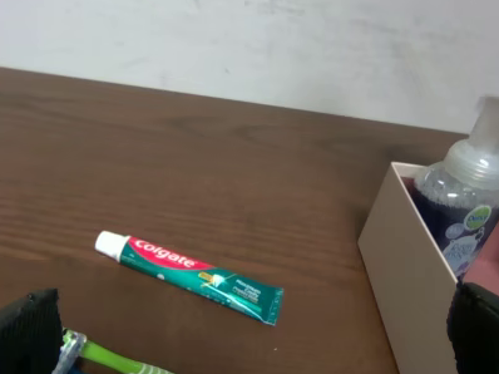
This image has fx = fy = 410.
Hand frame: the green toothbrush's up/down offset from the tool axis? You need 14.1 centimetres down.
Relative to the gripper, how far over to the left or right is the green toothbrush? 7.3 centimetres left, approximately.
Along the approach axis only, how far from the fingertips to the green toothbrush? Looks like 9.2 centimetres.
Sideways move to line up with the bottle at (460, 193), please. Roughly 15.1 centimetres right for the bottle at (460, 193).
What's the sideways correction so the jaws line up with the tube at (251, 298)? Maybe 0.3 centimetres right.
